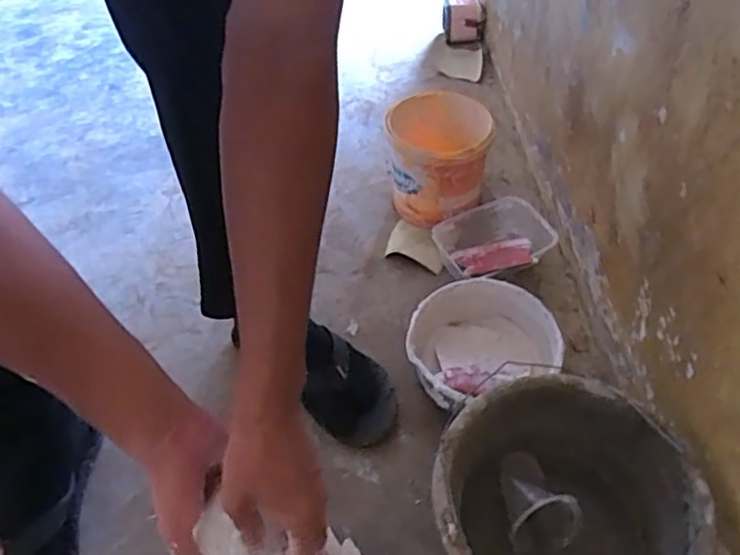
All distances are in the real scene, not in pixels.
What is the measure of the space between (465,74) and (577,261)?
593 millimetres

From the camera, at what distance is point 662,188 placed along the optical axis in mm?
660

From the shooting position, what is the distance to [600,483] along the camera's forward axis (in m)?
0.712

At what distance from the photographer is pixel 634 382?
0.775m

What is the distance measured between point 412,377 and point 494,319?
0.143 metres

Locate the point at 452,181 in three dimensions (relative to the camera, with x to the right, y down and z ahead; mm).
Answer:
(127, -147, 960)

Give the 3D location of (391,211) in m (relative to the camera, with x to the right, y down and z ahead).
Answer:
(0.039, -0.111, 1.064)

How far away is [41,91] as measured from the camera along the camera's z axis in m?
1.340

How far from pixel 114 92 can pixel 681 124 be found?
1.129m

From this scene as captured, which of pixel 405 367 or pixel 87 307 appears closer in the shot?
pixel 87 307

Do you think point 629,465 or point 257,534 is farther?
point 629,465

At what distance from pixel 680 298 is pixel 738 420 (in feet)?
0.440

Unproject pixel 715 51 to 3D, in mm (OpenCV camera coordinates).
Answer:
(305, -199, 538)

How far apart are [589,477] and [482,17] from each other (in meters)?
1.042

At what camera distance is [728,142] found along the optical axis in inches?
20.96

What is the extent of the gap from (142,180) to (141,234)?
136 mm

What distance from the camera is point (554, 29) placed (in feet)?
3.074

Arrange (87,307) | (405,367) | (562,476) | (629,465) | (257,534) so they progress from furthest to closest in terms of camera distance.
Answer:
(405,367) → (562,476) → (629,465) → (257,534) → (87,307)

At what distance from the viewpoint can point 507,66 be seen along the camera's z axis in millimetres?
1211

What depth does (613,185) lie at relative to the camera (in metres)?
0.784

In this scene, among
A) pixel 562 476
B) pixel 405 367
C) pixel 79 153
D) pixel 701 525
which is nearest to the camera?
pixel 701 525

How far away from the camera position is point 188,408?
493 millimetres

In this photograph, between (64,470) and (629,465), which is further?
(64,470)
